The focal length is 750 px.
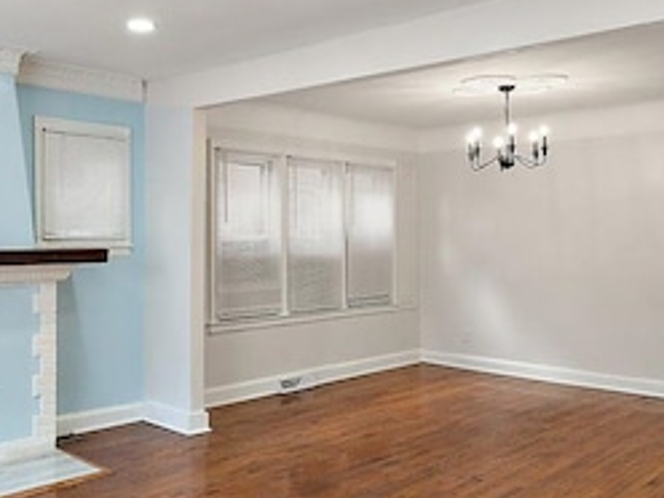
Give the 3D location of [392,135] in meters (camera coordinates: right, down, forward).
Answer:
(0.60, -1.21, 8.04)

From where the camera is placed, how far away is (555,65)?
16.9 feet

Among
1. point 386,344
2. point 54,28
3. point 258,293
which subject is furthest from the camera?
point 386,344

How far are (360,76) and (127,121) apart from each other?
2.12 meters

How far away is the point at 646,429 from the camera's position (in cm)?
571

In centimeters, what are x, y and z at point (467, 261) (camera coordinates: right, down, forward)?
(137, 12, 806)

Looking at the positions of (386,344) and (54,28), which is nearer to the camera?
(54,28)

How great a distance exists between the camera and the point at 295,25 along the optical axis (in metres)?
4.15

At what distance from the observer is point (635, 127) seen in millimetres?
6900

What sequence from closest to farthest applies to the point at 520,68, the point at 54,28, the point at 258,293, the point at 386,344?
the point at 54,28 → the point at 520,68 → the point at 258,293 → the point at 386,344

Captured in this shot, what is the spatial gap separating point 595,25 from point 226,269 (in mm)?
3756

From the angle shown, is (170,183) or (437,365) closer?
(170,183)

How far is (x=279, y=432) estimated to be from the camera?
5.48 m

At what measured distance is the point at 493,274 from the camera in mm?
7865

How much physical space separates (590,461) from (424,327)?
143 inches

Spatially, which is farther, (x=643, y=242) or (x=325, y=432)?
(x=643, y=242)

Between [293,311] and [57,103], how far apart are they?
2879mm

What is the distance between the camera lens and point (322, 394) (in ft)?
22.1

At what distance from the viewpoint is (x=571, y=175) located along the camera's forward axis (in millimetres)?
7308

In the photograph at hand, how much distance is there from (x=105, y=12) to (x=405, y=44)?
160 centimetres

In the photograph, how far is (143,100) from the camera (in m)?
5.68

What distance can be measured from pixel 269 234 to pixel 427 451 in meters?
2.51

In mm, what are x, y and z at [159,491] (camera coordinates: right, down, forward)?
(-979, 1351, 4157)
